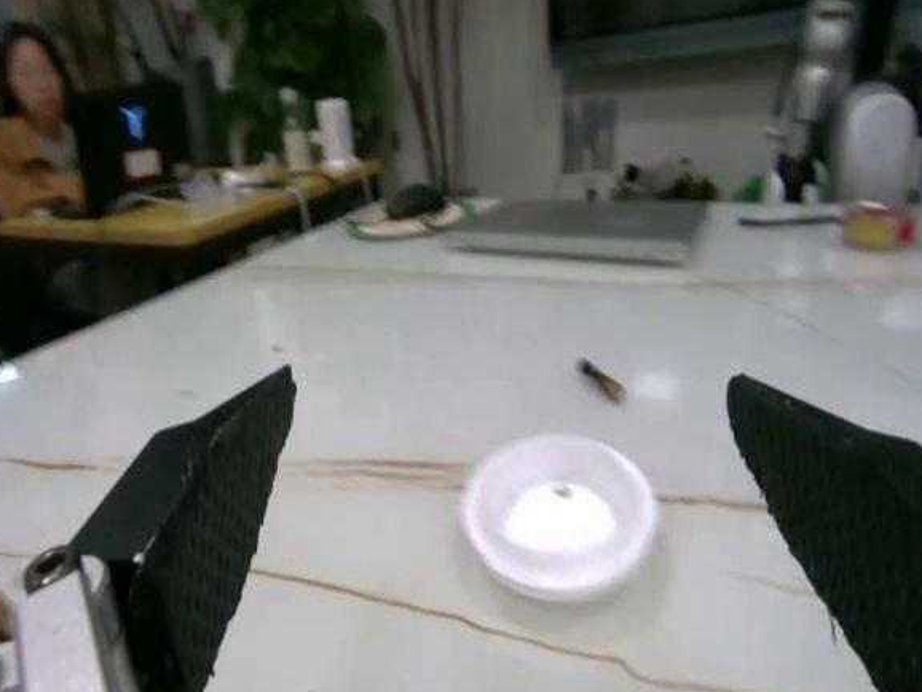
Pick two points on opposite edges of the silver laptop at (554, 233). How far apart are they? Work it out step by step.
True span ≈ 30.4 cm
Edge pixels: (444, 233), (696, 233)
Span in pixels = 696 - 444 = 252 px
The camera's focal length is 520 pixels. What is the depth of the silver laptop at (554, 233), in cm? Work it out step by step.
Distance from the camera = focal length * true span / span in pixels = 520 * 30.4 / 252 = 62.7 cm
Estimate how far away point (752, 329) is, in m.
0.411
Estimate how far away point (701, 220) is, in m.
0.612
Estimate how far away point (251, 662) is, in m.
0.230
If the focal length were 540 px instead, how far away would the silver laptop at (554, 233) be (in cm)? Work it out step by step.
Distance from the camera = focal length * true span / span in pixels = 540 * 30.4 / 252 = 65.1 cm
